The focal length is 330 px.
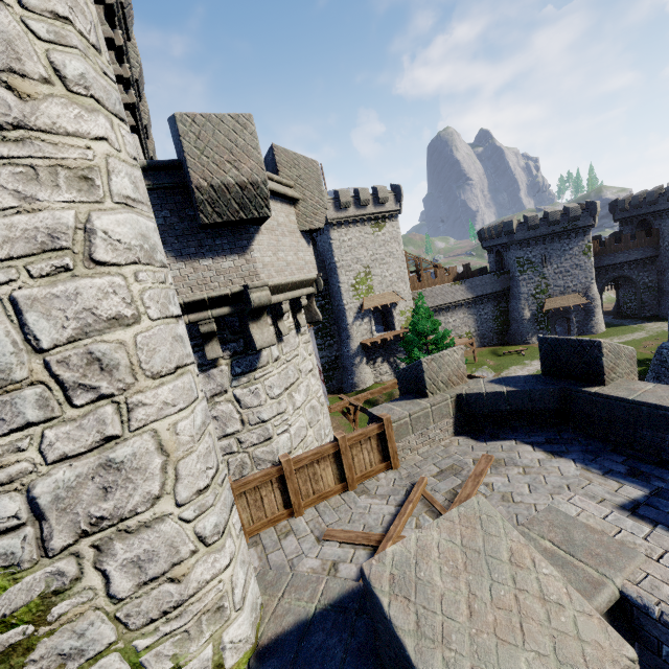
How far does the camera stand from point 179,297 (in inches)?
252

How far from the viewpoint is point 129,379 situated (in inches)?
98.5

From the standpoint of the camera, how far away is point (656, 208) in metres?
44.5

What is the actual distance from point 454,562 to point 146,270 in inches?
133

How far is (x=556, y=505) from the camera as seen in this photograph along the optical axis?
13.6ft

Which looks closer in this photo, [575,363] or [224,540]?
[224,540]

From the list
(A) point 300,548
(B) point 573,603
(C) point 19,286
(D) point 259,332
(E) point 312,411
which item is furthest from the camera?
(E) point 312,411

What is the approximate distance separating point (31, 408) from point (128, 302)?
0.91 meters

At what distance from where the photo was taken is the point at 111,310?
7.99 feet

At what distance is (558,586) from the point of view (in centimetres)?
252

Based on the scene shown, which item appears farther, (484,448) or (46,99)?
(484,448)

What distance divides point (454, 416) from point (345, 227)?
3342cm

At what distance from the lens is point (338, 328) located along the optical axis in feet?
137

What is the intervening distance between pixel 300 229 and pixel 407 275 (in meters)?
35.0

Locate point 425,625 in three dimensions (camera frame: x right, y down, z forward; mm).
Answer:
(639, 2035, 2338)

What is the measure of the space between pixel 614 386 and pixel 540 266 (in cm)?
4529

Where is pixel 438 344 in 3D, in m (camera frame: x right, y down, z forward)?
(7.22, 0.69, 23.23)

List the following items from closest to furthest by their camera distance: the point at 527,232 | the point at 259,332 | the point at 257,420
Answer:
the point at 259,332 → the point at 257,420 → the point at 527,232

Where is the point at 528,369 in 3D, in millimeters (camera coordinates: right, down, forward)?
(21793, 3936, 37594)

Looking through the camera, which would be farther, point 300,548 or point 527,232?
point 527,232

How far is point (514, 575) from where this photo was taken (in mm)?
2592

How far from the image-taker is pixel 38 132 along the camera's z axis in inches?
85.8

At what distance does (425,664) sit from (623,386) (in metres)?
6.98
